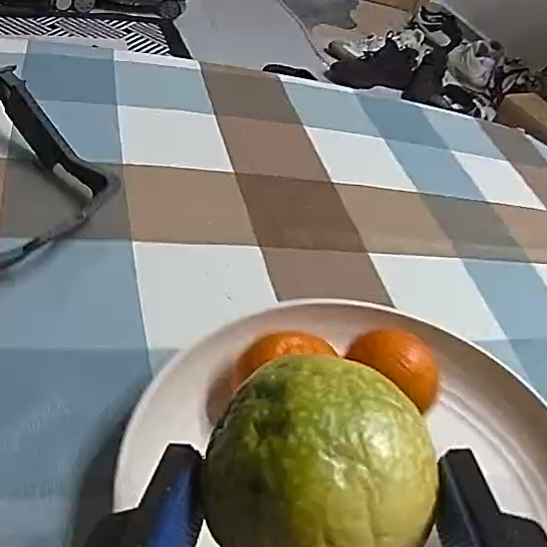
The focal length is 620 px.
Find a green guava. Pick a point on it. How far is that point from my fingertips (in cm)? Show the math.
Where the fingertips would meet: at (318, 462), depth ≈ 13.1 cm
Green guava: at (321, 458), depth ≈ 10.0 cm
Forward = object depth - fingertip depth = 10.0 - 13.1 = -3.1 cm
Right of the fingertips ≈ 0.1 cm
Down from the fingertips ≈ -0.9 cm
Distance = √(forward² + right² + down²) = √((-3.1)² + 0.1² + (-0.9)²) = 3.2 cm
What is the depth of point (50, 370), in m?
0.221
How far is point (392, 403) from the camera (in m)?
0.112
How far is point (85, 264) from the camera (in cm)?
26.4
